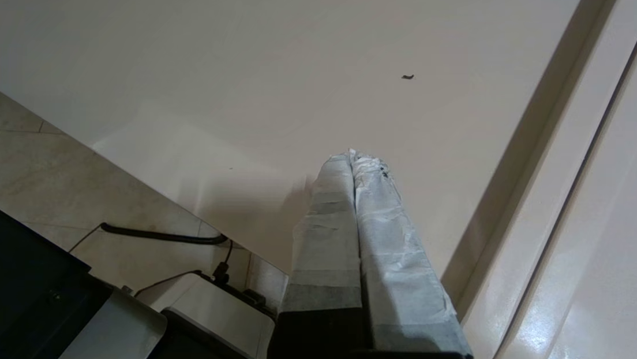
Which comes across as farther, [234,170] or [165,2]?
[165,2]

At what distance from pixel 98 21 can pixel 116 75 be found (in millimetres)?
49

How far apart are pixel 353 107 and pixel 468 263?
0.101 m

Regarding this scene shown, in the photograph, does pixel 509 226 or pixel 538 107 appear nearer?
pixel 509 226

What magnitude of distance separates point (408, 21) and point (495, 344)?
0.572ft

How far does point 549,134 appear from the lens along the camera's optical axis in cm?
16.9

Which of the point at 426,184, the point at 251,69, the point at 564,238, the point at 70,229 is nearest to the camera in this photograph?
the point at 564,238

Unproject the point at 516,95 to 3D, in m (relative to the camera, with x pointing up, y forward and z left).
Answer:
(0.045, 0.194, -0.105)

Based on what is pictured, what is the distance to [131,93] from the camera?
0.237 metres

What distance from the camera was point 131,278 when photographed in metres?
1.093

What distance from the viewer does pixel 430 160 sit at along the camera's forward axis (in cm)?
19.3

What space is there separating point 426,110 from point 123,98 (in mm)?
187

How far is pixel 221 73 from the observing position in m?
0.230

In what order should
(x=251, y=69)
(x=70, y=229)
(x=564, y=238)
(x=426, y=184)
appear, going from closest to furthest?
(x=564, y=238) → (x=426, y=184) → (x=251, y=69) → (x=70, y=229)

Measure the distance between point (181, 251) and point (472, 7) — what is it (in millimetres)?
1056

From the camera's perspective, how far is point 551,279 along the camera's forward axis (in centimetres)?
15.1

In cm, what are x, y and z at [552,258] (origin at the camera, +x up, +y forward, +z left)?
(-3.3, 15.2, -9.8)

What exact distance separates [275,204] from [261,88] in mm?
72

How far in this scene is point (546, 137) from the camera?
0.171 meters

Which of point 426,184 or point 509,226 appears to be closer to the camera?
point 509,226

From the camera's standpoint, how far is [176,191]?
0.212 meters

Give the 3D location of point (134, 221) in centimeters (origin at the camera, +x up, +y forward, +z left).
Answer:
(-12.9, 114.7, 56.8)

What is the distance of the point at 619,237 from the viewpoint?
0.167 m
